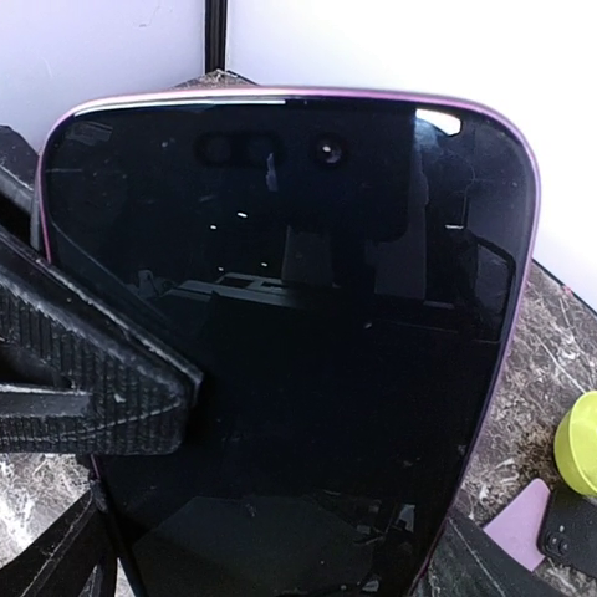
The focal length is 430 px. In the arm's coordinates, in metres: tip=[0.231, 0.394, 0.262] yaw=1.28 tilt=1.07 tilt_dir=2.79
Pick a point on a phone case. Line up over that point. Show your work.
Phone case: at (514, 529)
Where the gripper would land: (262, 516)
Gap right in the picture: about 0.254 m
Gap up in the picture: about -0.007 m
Picture right, in the arm's axes = (cos(yaw), sin(yaw)) = (cos(1.28), sin(1.28)) = (0.287, 0.958)
Picture up, in the arm's axes = (-sin(yaw), cos(yaw)) = (-0.958, 0.287)
Move = gap right * picture right + gap up * picture up = 0.254 * (0.287, 0.958) + (-0.007) * (-0.958, 0.287) = (0.080, 0.241) m
New position = tip + move = (0.231, 0.394) + (0.080, 0.241) = (0.311, 0.635) m
Distance to move = sqrt(0.080^2 + 0.241^2) = 0.254 m
Already lined up (within 0.02 m)? 0.254 >= 0.02, so no
